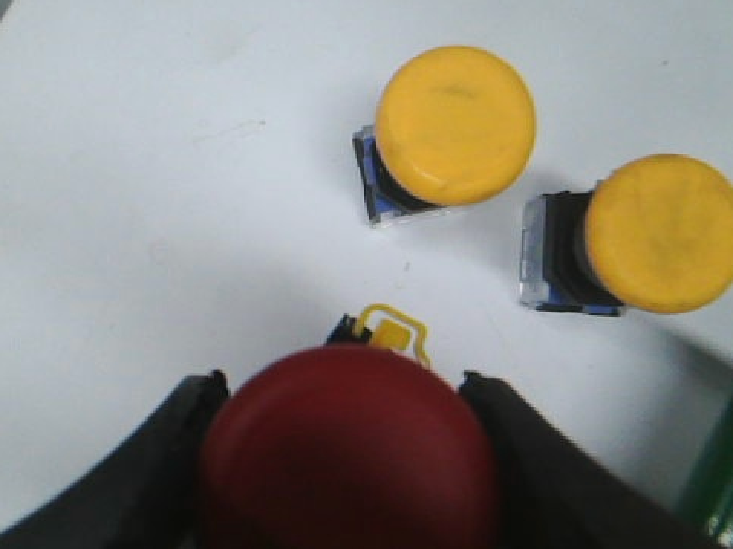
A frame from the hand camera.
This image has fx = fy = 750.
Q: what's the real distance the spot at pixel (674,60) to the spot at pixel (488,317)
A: ~0.111 m
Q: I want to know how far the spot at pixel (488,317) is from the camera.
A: ~0.253 m
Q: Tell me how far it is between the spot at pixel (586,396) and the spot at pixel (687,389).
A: ~0.034 m
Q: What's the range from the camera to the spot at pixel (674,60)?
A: ~0.264 m
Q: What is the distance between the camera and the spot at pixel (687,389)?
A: ~0.256 m
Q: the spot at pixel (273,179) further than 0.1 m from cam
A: yes
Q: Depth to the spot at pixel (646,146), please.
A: ~0.261 m
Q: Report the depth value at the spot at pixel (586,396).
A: ~0.254 m
